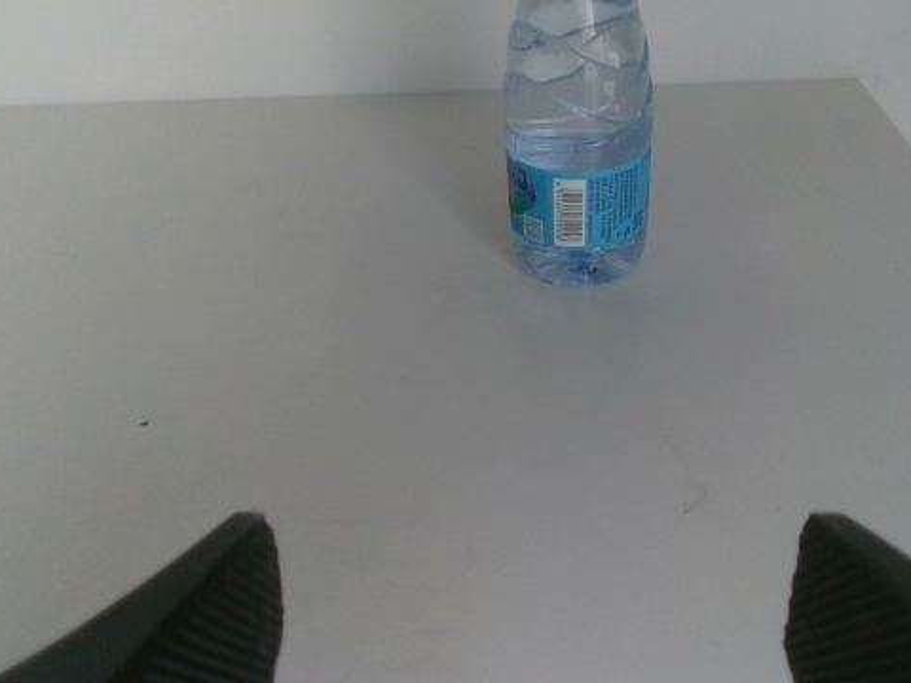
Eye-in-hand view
<question>How far are the tips of the gripper jaws from the bottle, in cm? Return JSON.</question>
<answer>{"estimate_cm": 27.8}</answer>
